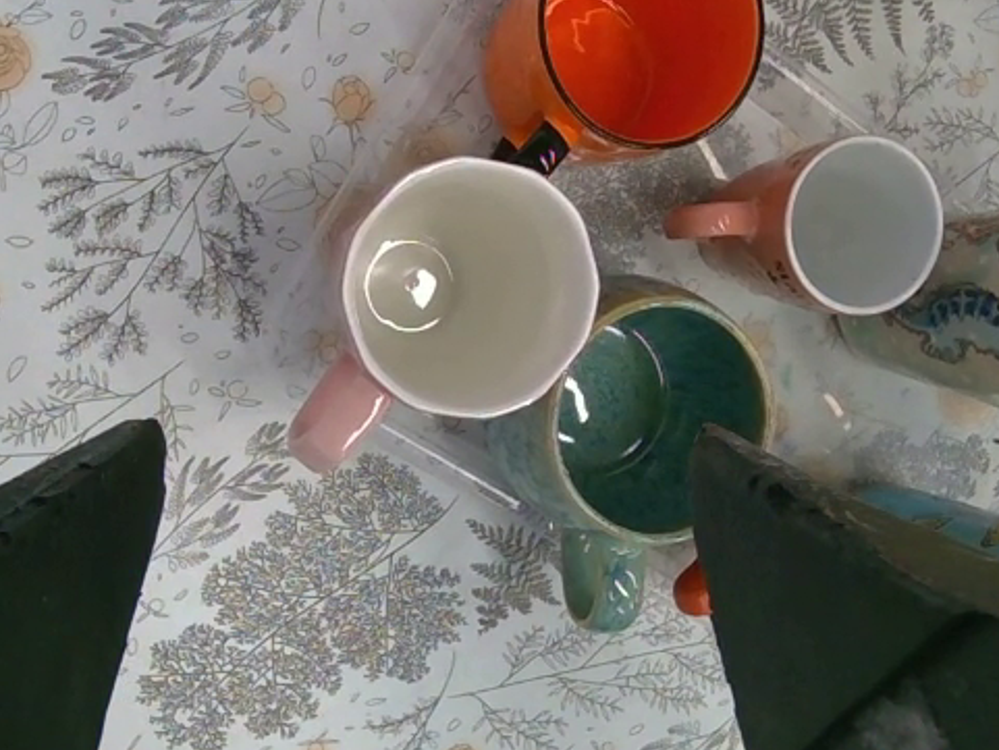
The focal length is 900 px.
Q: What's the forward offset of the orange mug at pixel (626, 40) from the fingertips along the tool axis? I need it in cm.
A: About 27.3 cm
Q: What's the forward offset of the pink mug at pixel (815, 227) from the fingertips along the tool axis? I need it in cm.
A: About 18.2 cm
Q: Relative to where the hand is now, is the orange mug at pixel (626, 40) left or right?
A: Right
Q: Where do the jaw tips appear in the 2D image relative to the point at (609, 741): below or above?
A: Above
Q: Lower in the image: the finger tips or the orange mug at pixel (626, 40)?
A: The finger tips
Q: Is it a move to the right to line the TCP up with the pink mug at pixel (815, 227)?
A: Yes
